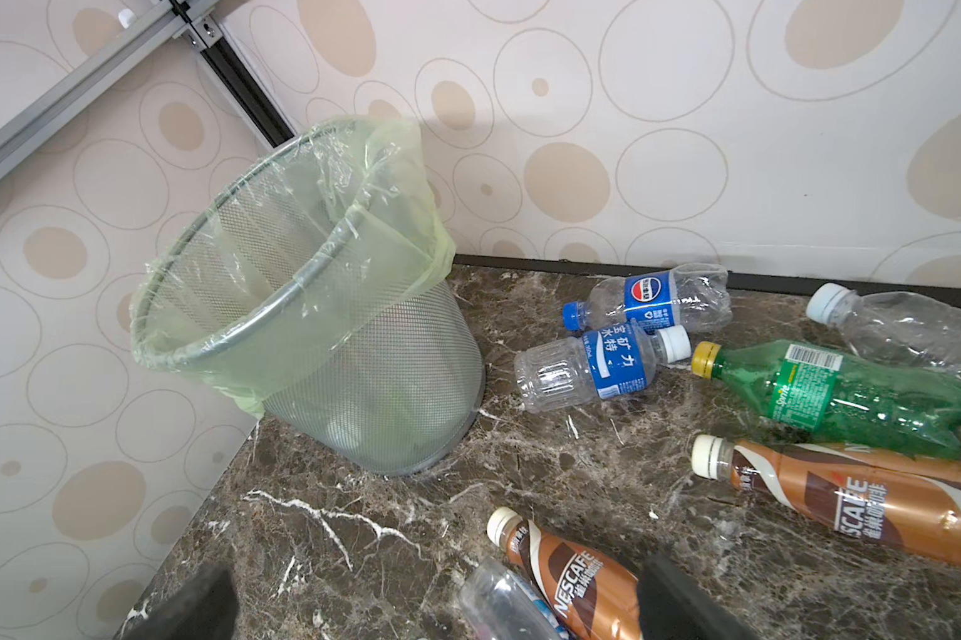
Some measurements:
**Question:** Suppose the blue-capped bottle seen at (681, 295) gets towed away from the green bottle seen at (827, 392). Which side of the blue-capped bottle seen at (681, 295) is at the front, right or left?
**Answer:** left

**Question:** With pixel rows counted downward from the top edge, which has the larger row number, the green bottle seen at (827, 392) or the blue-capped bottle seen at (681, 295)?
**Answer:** the green bottle

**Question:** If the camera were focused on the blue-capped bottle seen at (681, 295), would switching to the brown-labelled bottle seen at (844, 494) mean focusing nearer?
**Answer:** yes

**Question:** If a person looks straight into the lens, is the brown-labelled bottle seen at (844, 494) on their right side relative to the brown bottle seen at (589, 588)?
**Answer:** no

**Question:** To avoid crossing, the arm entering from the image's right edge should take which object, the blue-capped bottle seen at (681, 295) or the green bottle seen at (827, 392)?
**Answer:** the green bottle

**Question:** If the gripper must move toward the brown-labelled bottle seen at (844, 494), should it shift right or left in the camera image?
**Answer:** right

